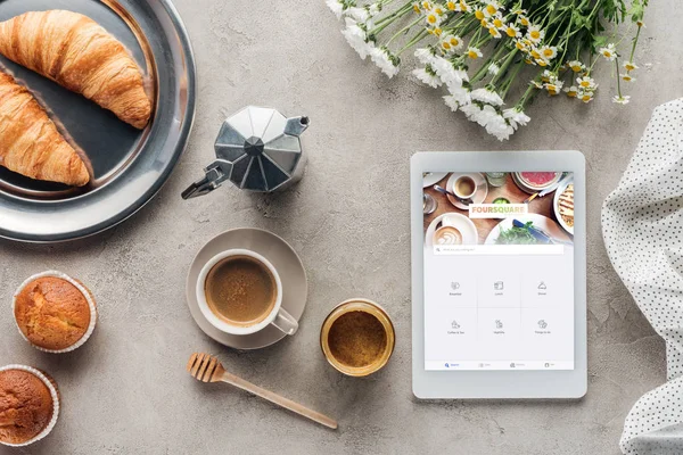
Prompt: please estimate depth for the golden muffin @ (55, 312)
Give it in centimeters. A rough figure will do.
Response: 92 cm

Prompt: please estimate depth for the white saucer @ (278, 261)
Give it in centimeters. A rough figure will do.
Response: 95 cm

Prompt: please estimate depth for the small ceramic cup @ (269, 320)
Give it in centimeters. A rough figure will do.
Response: 91 cm

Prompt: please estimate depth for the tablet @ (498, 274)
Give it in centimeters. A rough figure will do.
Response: 96 cm

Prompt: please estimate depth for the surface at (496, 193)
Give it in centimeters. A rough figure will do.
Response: 95 cm

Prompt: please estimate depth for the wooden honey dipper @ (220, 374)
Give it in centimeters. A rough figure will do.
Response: 95 cm

